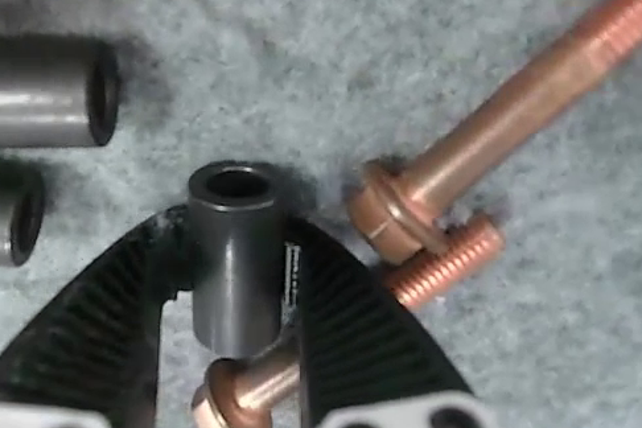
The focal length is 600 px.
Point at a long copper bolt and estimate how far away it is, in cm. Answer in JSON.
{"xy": [513, 123], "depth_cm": 9.2}
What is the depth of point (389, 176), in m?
0.10
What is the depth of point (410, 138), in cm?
10.4
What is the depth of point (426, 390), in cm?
8.4
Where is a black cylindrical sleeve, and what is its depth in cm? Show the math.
Position in the image: (235, 259)
Edge pixels: (236, 163), (236, 357)
Span in pixels = 357 − 163 = 194 px
Real span ≈ 3.5 cm
Distance = focal length × real span / span in pixels = 600 × 3.5 / 194 = 10.8 cm
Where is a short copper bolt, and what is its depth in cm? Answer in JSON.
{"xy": [233, 410], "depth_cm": 12.1}
